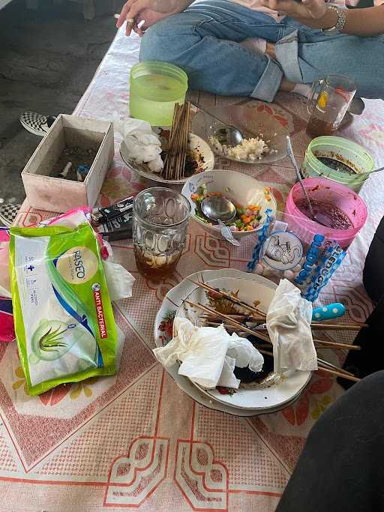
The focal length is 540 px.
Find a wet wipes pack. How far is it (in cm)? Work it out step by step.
Pixel: (61, 306)
Endpoints: (50, 227), (71, 381)
Size in the image = √((71 - 50)² + (381 - 227)²) = 155 px
Physical size ≈ 17.8 cm
Depth = focal length × physical size / size in the image = 540 × 17.8 / 155 = 62.0 cm
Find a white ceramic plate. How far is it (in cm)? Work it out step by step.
Pixel: (171, 309)
Endpoints: (189, 276), (222, 411)
Size in the image = √((222 - 189)² + (411 - 276)²) = 139 px
Physical size ≈ 17.1 cm
Depth = focal length × physical size / size in the image = 540 × 17.1 / 139 = 66.4 cm
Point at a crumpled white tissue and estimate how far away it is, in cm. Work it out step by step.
Pixel: (208, 354)
Endpoints: (154, 348), (262, 365)
Size in the image = √((262 - 154)² + (365 - 348)²) = 109 px
Physical size ≈ 11.8 cm
Depth = focal length × physical size / size in the image = 540 × 11.8 / 109 = 58.5 cm
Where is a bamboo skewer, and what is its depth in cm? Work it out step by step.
Pixel: (263, 315)
Endpoints: (188, 279), (367, 326)
Size in the image = √((367 - 188)² + (326 - 279)²) = 185 px
Physical size ≈ 22.5 cm
Depth = focal length × physical size / size in the image = 540 × 22.5 / 185 = 65.7 cm
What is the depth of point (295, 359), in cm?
60.3
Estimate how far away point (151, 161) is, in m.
0.86
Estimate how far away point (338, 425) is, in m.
0.46
